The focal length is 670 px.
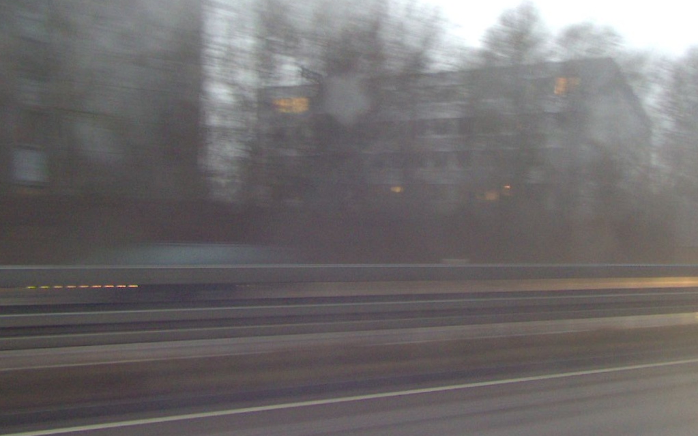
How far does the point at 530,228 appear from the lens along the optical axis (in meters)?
33.3

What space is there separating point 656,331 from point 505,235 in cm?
2559

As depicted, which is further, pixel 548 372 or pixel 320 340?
pixel 320 340

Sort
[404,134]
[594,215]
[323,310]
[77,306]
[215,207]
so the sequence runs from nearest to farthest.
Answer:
1. [77,306]
2. [323,310]
3. [215,207]
4. [404,134]
5. [594,215]

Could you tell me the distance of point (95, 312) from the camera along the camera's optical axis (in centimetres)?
650

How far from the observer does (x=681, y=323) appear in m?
11.2

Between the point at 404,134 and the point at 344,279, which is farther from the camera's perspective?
the point at 404,134

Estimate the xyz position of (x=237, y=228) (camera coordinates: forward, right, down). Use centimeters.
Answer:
(3039, -504, 48)

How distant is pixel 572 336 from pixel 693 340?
1814 millimetres

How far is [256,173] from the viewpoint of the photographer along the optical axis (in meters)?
27.2

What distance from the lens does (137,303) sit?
6861 millimetres

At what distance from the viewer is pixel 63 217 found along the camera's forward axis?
2726cm

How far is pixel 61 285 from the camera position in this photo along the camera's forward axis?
6547mm

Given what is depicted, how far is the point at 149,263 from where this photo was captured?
272 inches

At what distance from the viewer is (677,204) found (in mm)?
33585

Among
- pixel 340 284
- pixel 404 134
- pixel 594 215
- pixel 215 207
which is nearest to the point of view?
pixel 340 284

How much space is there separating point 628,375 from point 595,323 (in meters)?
3.05

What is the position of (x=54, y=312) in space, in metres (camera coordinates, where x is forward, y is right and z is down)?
(6.31, -2.75, 0.85)

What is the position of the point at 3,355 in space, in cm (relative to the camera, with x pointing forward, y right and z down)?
(620, -318, 121)

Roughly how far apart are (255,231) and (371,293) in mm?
23047

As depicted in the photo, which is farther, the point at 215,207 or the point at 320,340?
the point at 215,207

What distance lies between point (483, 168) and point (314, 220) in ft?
29.9

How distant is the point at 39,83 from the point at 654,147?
29.9m
